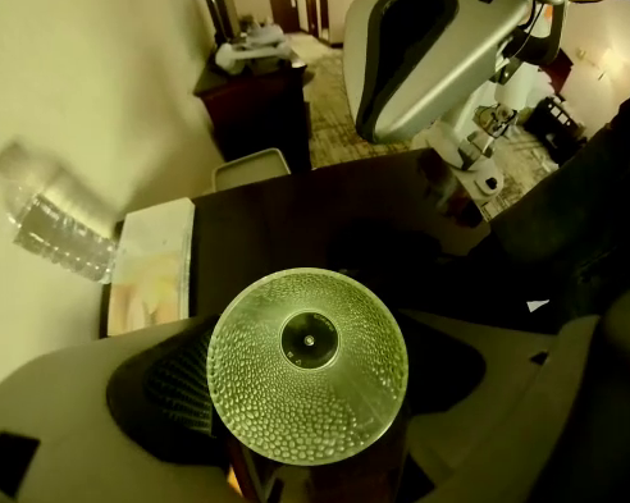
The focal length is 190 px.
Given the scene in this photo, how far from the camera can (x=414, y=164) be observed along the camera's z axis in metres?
0.25

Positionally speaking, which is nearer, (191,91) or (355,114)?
(355,114)

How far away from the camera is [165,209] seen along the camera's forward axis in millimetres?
214

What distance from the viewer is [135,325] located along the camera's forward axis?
16.3 cm

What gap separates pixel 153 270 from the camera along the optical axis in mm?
187

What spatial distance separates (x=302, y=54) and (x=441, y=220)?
360.3cm

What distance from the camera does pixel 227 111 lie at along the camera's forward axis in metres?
0.69

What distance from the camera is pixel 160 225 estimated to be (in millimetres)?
206

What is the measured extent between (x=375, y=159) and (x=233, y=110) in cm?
81.5

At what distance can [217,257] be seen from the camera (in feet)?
0.69

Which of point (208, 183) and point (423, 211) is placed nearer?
point (423, 211)

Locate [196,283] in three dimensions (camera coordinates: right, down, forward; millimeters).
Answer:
(-133, 40, 199)

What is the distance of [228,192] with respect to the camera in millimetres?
242

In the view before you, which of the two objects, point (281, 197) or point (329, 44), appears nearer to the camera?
point (281, 197)

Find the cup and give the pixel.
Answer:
(307, 365)

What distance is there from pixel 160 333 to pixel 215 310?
13.5 cm

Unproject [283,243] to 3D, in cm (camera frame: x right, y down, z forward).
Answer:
(-3.5, -0.8, 21.6)

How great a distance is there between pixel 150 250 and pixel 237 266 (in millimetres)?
119
